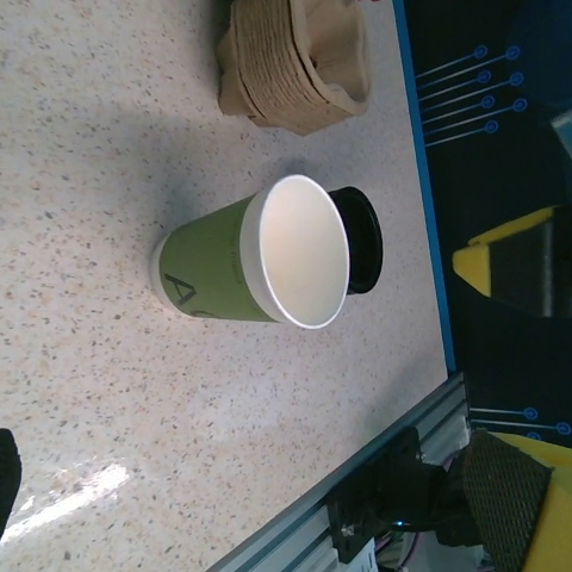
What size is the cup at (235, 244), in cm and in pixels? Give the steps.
Actual size ≈ 12.1 cm
Endpoints: (164, 237), (348, 256)
Size in pixels = sqrt((348 - 164)^2 + (256 - 237)^2) = 185 px
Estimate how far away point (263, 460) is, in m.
0.381
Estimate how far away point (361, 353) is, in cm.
51.3
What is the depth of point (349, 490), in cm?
45.3
